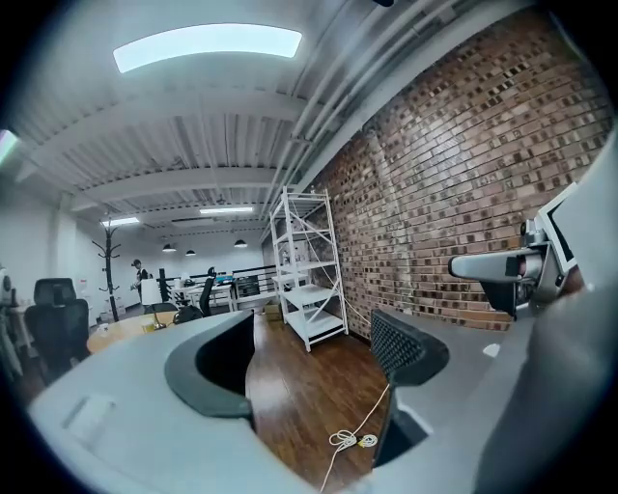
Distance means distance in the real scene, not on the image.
What is the direct line distance between pixel (344, 112) and pixel (343, 147)? Reply in plain English.
Answer: The segment joining pixel (344, 112) and pixel (343, 147) has a length of 0.50 meters.
Tell me how far into the scene pixel (270, 123) sits, measured from the camera. Reply in plain English.
Answer: In this image, the depth of pixel (270, 123) is roughly 1.66 meters.
pixel (428, 316) or pixel (343, 147) nearer to camera
Reply in plain English.
Answer: In this photo, of pixel (428, 316) and pixel (343, 147), the one closer to the camera is pixel (428, 316).
What's the camera depth reading for pixel (337, 362)? Reply in plain English.
Answer: The z-distance from the camera to pixel (337, 362) is 1.24 meters.
how far away is pixel (299, 363) from the camera in this shot
Reply in plain English.
Answer: Seen from the camera, pixel (299, 363) lies at a depth of 1.28 meters.
Camera distance of pixel (317, 108)? Reply in plain English.
Answer: Looking through the camera, pixel (317, 108) is about 1.32 meters away.
What distance separates pixel (344, 112) from the camera? Reply in plain English.
Answer: Pixel (344, 112) sits 1.46 meters from the camera.
